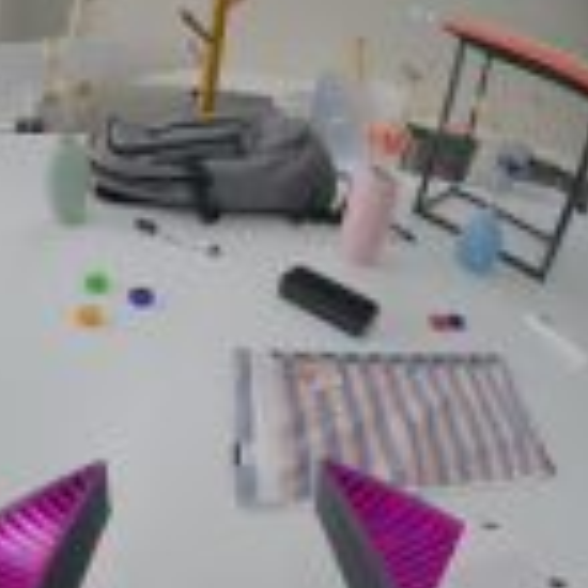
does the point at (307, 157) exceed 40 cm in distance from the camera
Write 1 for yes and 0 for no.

1

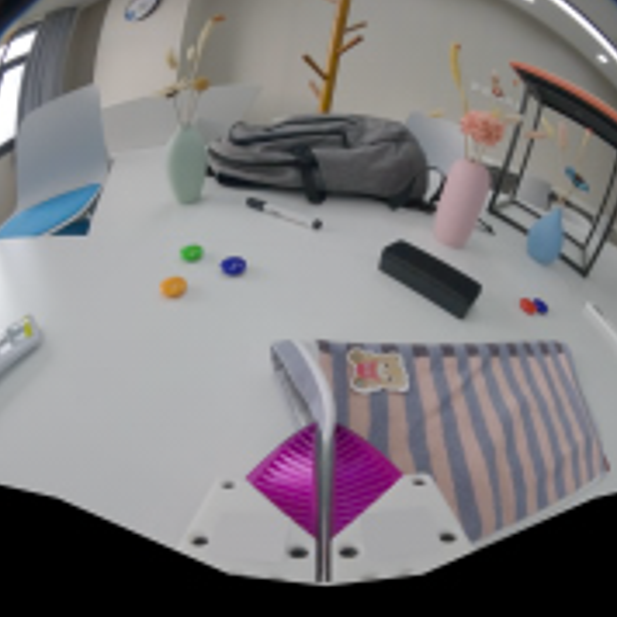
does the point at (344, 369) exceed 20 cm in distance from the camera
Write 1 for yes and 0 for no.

1

